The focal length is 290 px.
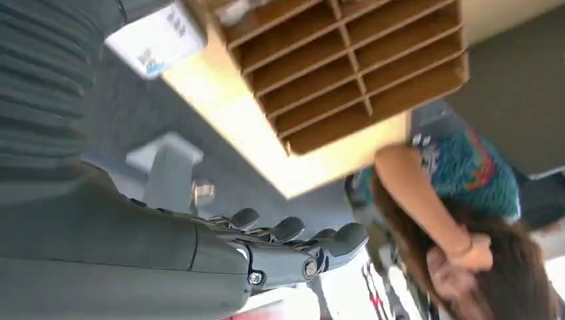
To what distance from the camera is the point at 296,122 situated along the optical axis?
12.12 inches

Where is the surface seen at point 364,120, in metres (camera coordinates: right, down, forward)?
(0.088, -0.045, 0.311)

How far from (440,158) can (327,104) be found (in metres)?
0.446

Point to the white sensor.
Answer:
(154, 40)

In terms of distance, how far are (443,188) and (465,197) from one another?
0.175 ft

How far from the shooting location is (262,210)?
8.479ft

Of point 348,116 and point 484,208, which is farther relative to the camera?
point 484,208

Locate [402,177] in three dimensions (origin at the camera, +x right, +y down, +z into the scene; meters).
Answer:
(0.255, 0.032, 0.613)

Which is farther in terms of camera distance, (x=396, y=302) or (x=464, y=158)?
(x=396, y=302)

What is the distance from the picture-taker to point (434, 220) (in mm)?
583

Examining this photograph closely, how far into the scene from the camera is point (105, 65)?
1.113m

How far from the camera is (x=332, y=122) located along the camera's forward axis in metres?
0.321

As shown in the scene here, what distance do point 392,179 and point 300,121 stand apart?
39.5 cm

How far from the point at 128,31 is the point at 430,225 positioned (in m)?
0.606

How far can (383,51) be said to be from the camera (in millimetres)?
278

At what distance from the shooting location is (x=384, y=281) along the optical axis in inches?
72.98

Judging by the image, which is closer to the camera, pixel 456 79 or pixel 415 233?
pixel 456 79

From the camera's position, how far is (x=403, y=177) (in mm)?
612
